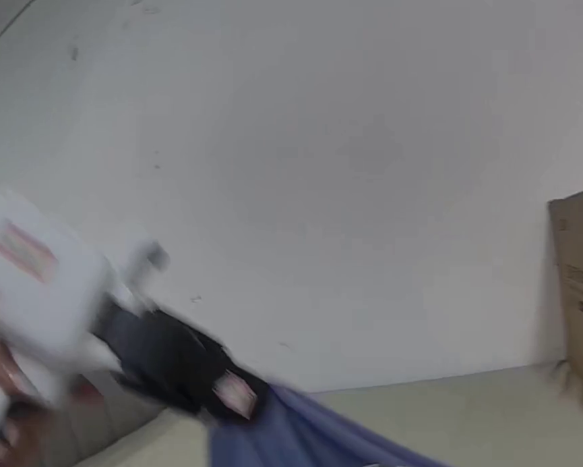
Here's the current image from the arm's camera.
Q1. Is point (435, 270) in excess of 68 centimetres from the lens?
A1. yep

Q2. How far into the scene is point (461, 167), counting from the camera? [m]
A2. 1.084 metres

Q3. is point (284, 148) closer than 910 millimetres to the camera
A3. nope

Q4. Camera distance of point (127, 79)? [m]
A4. 1.645 metres

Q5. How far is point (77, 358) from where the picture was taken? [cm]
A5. 18.9 centimetres

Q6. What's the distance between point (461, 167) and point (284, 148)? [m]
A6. 0.586 metres

